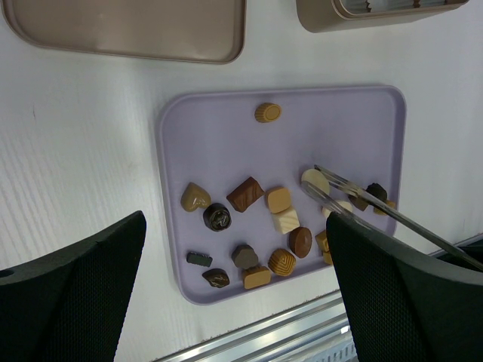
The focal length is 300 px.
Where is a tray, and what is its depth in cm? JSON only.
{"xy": [190, 30], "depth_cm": 26.1}
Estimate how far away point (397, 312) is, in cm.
8.4
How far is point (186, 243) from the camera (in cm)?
30.3
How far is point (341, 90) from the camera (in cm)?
33.8
